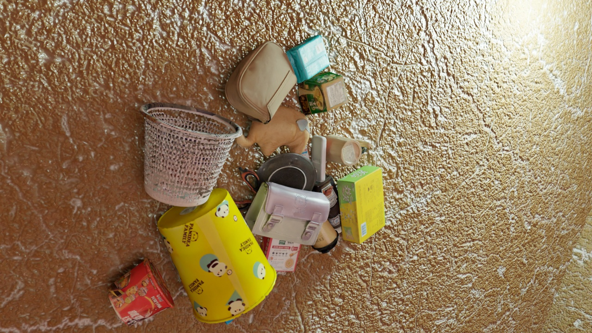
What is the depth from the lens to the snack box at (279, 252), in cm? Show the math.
Edges: (261, 247), (298, 255)
Real size across the line of sight ≈ 11.1 cm
Size in pixels = √((298 - 261)² + (255 - 247)²) = 38 px
Focal length ≈ 420 px
Depth = focal length · real size / size in pixels = 420 · 11.1 / 38 = 122.7 cm
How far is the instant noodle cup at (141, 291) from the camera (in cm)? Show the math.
Edges: (111, 306), (163, 280)
Real size across the line of sight ≈ 13.8 cm
Size in pixels = √((163 - 111)² + (306 - 280)²) = 58 px
Depth = focal length · real size / size in pixels = 420 · 13.8 / 58 = 99.9 cm
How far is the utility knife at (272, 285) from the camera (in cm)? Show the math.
Edges: (227, 324), (276, 277)
Real size across the line of sight ≈ 20.2 cm
Size in pixels = √((276 - 227)² + (324 - 277)²) = 68 px
Depth = focal length · real size / size in pixels = 420 · 20.2 / 68 = 124.8 cm
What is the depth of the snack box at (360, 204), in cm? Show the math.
Edges: (358, 168), (363, 241)
Real size across the line of sight ≈ 23.3 cm
Size in pixels = √((363 - 358)² + (241 - 168)²) = 73 px
Depth = focal length · real size / size in pixels = 420 · 23.3 / 73 = 134.1 cm
